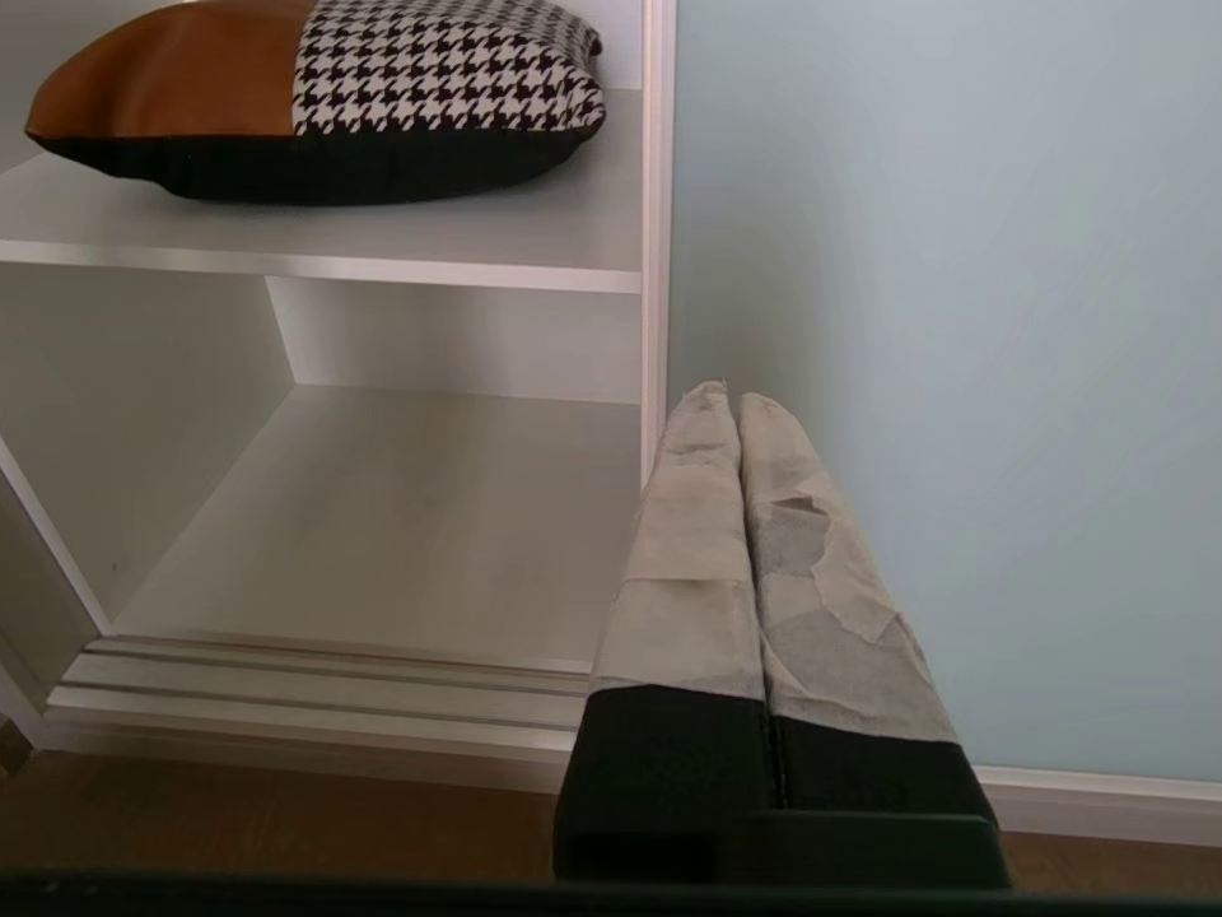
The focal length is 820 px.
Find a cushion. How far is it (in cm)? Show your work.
Position in the image: (239, 99)
Opposite edges: (33, 102), (603, 102)
Apparent span = 603 − 33 = 570 px
Real span ≈ 39.2 cm
Distance from the camera = focal length × real span ÷ apparent span = 820 × 39.2 ÷ 570 = 56.4 cm
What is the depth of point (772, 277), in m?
0.48
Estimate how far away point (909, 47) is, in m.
0.40
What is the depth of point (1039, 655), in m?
0.68
